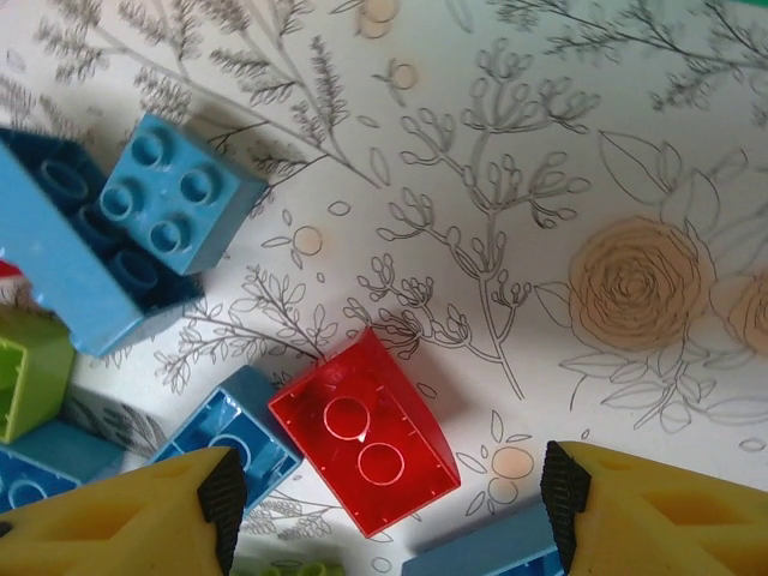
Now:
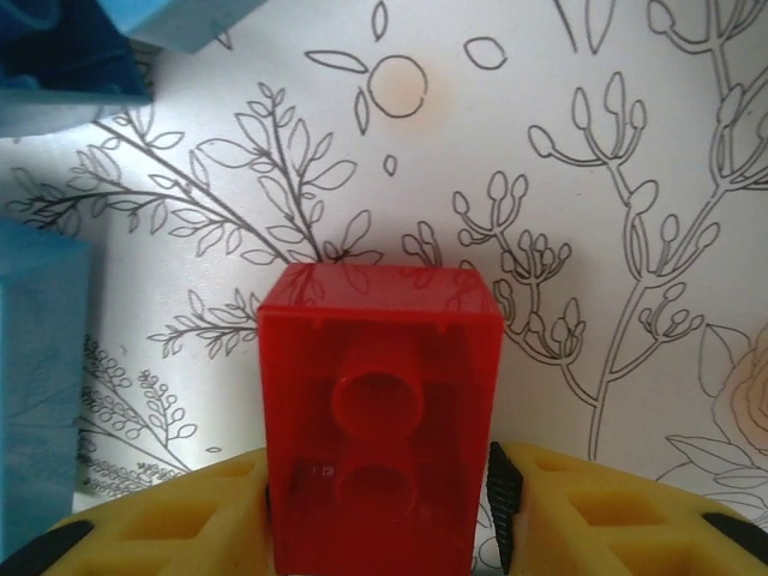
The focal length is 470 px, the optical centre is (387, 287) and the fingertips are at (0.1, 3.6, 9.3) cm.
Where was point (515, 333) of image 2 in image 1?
[428, 336]
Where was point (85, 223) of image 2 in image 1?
[192, 368]
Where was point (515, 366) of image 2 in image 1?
[440, 356]
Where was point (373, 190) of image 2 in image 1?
[318, 293]
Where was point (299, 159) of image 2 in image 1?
[277, 293]
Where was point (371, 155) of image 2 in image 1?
[309, 277]
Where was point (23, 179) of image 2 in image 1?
[159, 357]
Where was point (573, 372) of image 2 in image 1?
[475, 346]
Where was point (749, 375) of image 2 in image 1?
[581, 304]
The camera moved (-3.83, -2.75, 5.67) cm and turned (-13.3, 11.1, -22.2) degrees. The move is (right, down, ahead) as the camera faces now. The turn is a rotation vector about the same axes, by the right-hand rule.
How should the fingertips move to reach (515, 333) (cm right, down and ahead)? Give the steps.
Match in image 1: (428, 336)
Lens distortion: small
With the camera's turn undone = (428, 336) rotated by (13.3, -11.1, 22.2) degrees = (338, 223)
Disparity in x = 338 − 515 = -177 px
Pixels from centre = 338 − 387 = -49 px
Depth = (focal length × move right − pixels from centre × move ahead) ÷ disparity = (470 × (-3.83) − (-49) × 5.67) ÷ (-177) = (-1800.1 − (-277.83)) ÷ (-177) = -1522.27 ÷ (-177) = 8.6 cm
Right of the camera = (x − centre x) × depth ÷ focal length = (515 − 387) × 8.6 ÷ 470 = 2.3 cm
Down from the camera = (y − centre y) × depth ÷ focal length = (333 − 287) × 8.6 ÷ 470 = 0.8 cm
From the fingertips = (right, down, depth) − fingertips = (2.3, 0.8, 8.6) − (0.1, 3.6, 9.3) = (2.2, -2.8, -0.7) cm
Would the fingertips close on that exact spot? no
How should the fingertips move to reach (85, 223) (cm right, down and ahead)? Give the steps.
Match in image 1: (192, 368)
Lens distortion: small
With the camera's turn undone = (192, 368) rotated by (13.3, -11.1, 22.2) degrees = (78, 155)
Disparity in y = 155 − 223 = -68 px
Pixels from centre = 155 − 287 = -132 px
Depth = (focal length × move down − pixels from centre × move ahead) ÷ disparity = (470 × (-2.75) − (-132) × 5.67) ÷ (-68) = (-1292.5 − (-748.44)) ÷ (-68) = -544.06 ÷ (-68) = 8.0 cm
Right of the camera = (x − centre x) × depth ÷ focal length = (85 − 387) × 8.0 ÷ 470 = -5.1 cm
Down from the camera = (y − centre y) × depth ÷ focal length = (223 − 287) × 8.0 ÷ 470 = -1.1 cm
From the fingertips = (right, down, depth) − fingertips = (-5.1, -1.1, 8.0) − (0.1, 3.6, 9.3) = (-5.2, -4.7, -1.3) cm
Would the fingertips close on that exact spot? no
